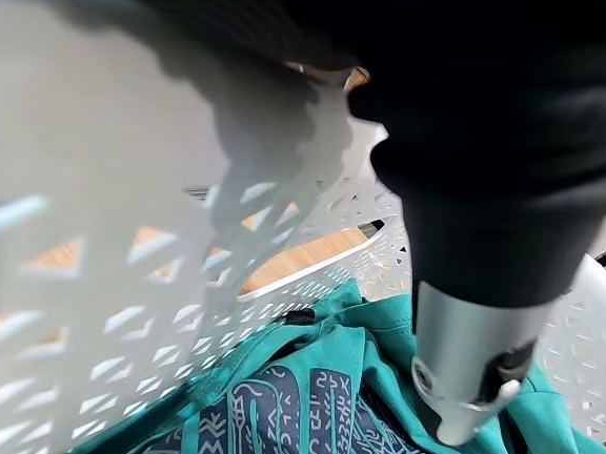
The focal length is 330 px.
Between the surface at 308,218 and the surface at 501,308, the one that comes first in depth is the surface at 501,308.
The surface at 24,446 has a depth from the camera of 82 millimetres.
Measured from the camera, the surface at 250,249 is 87 millimetres away.
Taking the surface at 493,399 as the reference, the surface at 234,449 is farther away by 26 millimetres.
Relative to the camera, the surface at 53,364 sits at a depth of 65 millimetres.
